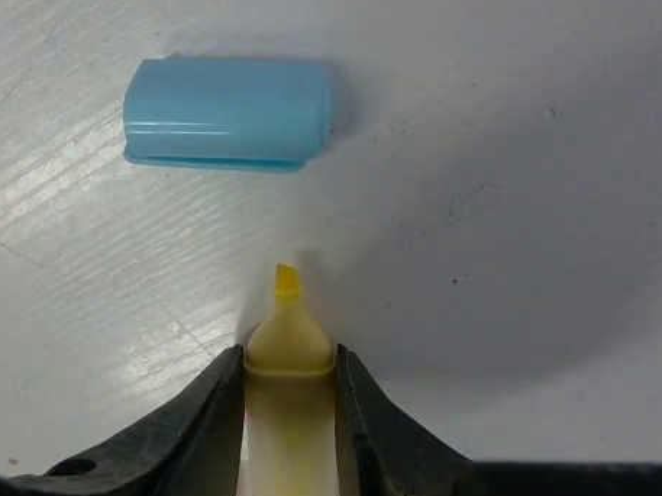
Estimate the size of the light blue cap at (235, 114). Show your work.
Physical size ≈ 4.0 cm
Endpoints: (123, 111), (330, 117)
Size in the image = √((330 − 123)² + (117 − 111)²) = 207 px
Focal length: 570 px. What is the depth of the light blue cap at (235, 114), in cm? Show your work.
Depth = focal length × physical size ÷ size in the image = 570 × 4.0 ÷ 207 = 11.0 cm
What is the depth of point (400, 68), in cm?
12.3
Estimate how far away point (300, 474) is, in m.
0.152
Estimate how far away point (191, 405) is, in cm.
10.4
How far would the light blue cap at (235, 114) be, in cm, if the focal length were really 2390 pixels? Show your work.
Depth = focal length × physical size ÷ size in the image = 2390 × 4.0 ÷ 207 = 46.2 cm
